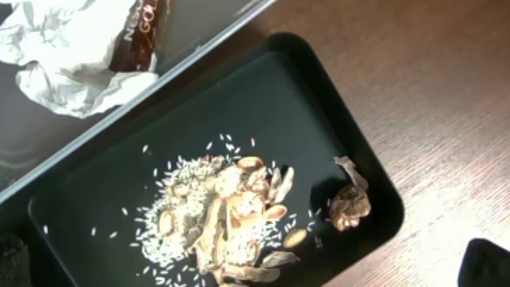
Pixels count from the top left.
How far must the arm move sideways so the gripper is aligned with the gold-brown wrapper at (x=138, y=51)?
0.077 m to the left, more or less.
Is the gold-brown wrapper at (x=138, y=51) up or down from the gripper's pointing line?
The gripper should go down.
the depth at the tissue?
Roughly 0.316 m.
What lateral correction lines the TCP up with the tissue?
0.130 m to the left, approximately.
